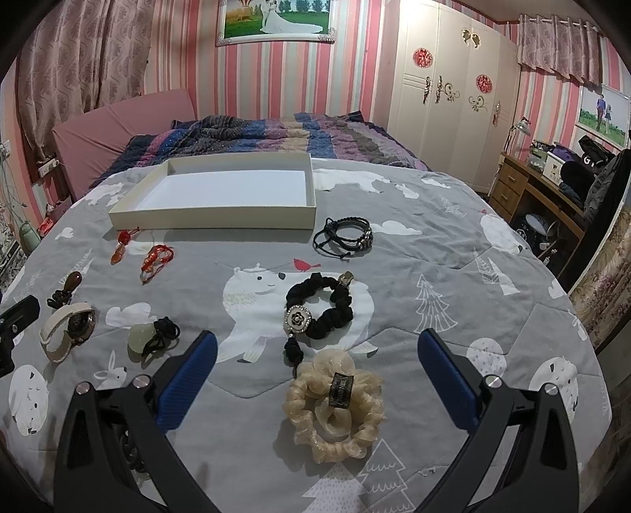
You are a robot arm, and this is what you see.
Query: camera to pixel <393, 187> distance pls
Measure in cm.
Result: About 45.2 centimetres.
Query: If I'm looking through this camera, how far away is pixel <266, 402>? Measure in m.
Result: About 0.154 metres.
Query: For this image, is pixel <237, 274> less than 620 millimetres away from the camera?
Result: Yes.
